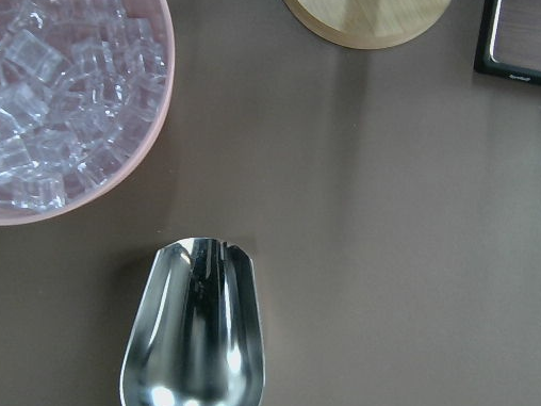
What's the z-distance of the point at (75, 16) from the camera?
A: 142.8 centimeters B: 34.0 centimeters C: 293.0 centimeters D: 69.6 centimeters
B
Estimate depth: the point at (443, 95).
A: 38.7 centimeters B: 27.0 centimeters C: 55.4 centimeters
A
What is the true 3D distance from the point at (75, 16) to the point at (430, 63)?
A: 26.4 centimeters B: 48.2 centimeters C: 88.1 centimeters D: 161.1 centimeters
A
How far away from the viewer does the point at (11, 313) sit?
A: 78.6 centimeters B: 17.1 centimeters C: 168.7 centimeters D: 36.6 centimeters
D
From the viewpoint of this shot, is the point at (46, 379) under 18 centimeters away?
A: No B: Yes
A
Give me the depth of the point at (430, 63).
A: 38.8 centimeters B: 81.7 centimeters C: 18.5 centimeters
A
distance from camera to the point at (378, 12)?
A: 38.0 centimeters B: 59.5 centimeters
A
